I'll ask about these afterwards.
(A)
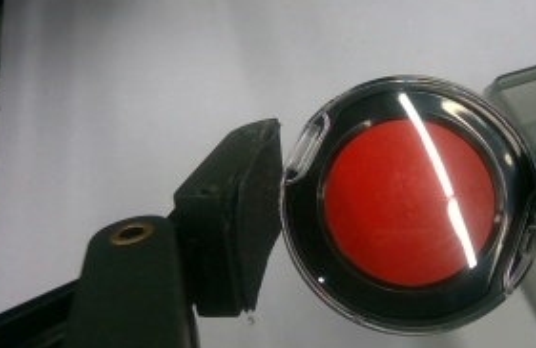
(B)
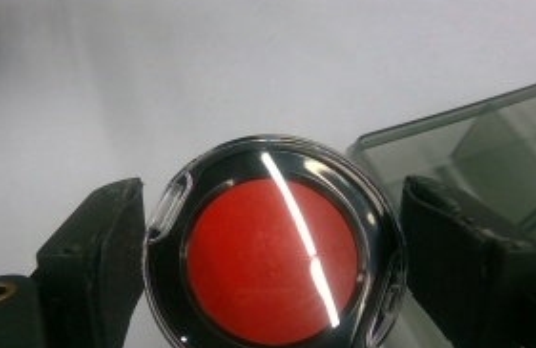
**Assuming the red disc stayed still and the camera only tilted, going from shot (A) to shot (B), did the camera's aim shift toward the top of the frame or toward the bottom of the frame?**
Toward the top of the frame

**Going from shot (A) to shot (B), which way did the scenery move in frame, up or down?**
Down

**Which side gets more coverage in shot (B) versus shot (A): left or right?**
Right

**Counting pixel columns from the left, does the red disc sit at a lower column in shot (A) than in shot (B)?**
No

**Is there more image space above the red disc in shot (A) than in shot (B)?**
No

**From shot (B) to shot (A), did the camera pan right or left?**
Left

